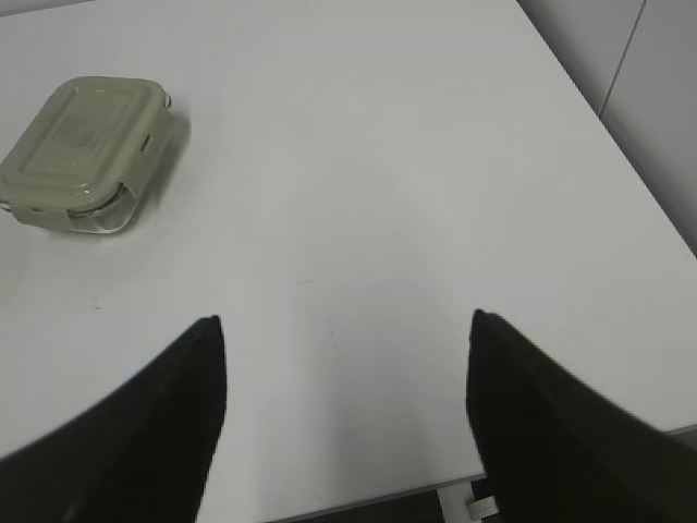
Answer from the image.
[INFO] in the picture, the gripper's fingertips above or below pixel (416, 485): above
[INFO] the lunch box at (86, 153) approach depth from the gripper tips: 11.5 in
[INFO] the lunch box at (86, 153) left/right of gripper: left
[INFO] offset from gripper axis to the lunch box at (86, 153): left by 7.3 in and down by 1.2 in
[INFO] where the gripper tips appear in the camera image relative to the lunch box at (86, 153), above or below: below
